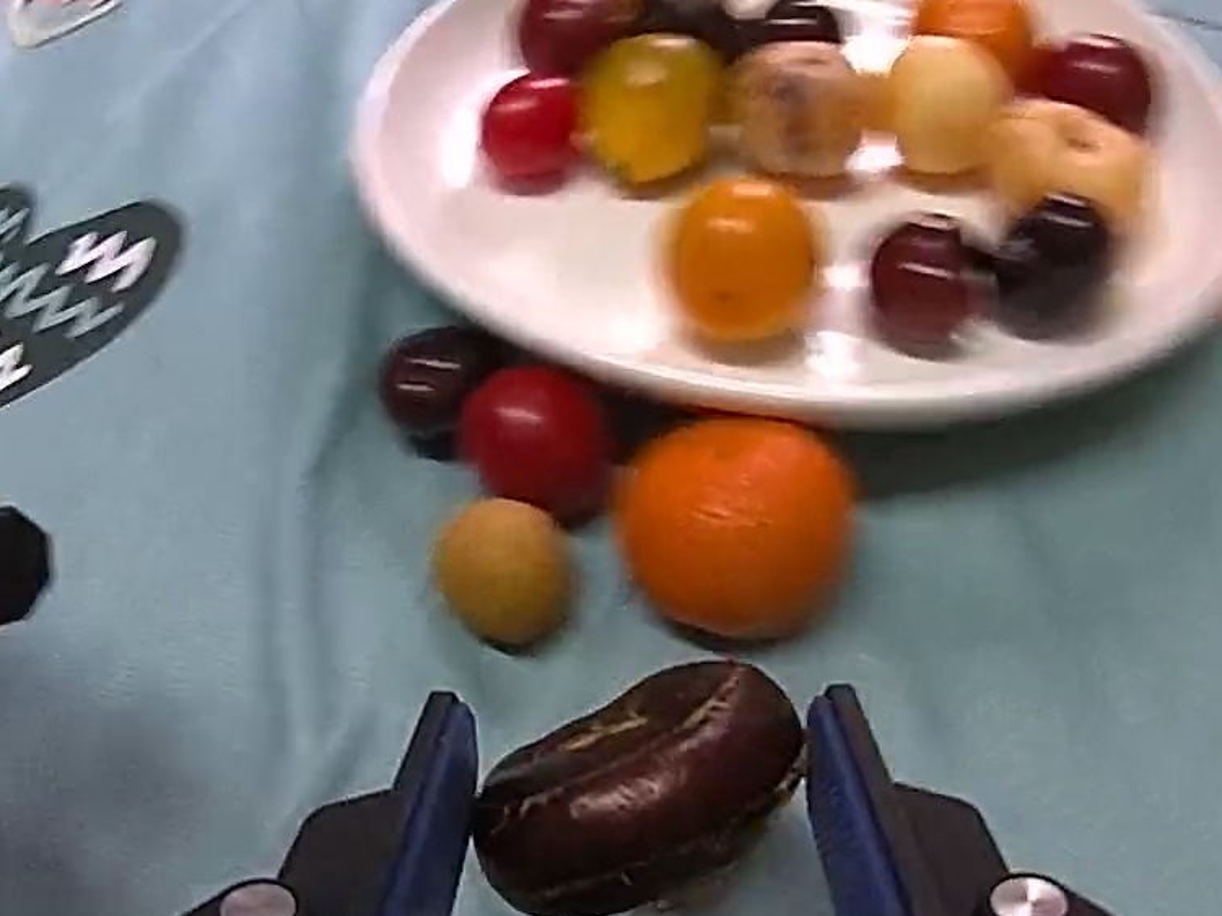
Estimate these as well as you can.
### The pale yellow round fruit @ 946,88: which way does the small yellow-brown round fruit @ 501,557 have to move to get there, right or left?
Right.

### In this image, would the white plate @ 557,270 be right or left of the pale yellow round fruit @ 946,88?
Left.

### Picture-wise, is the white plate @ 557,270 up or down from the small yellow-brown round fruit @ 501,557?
Up.

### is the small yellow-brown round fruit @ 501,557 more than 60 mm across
No.

